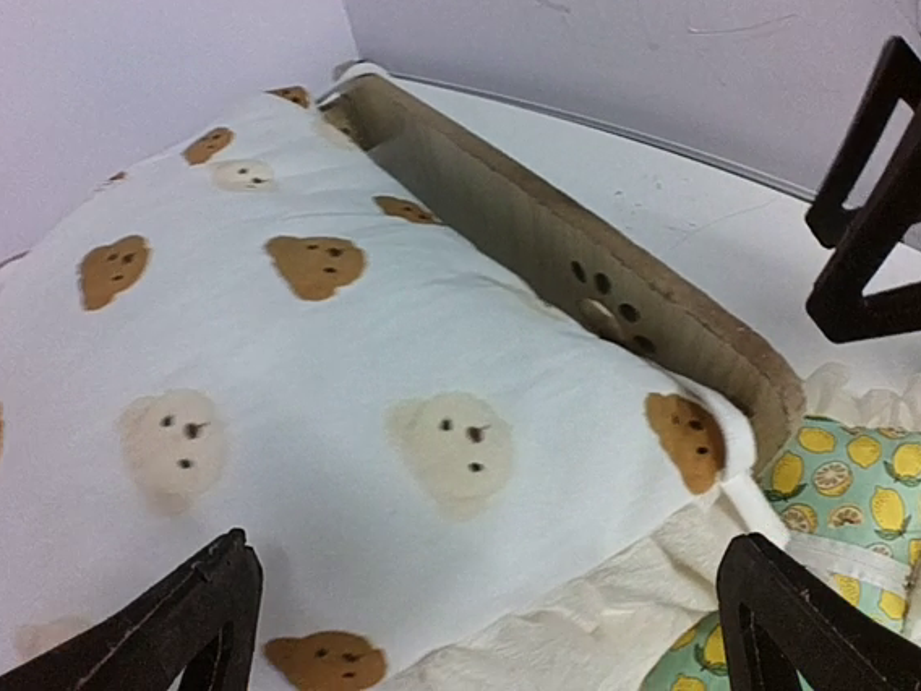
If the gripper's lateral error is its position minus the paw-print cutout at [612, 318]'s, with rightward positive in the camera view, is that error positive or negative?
Negative.
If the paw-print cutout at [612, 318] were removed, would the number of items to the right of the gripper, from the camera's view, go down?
Yes.
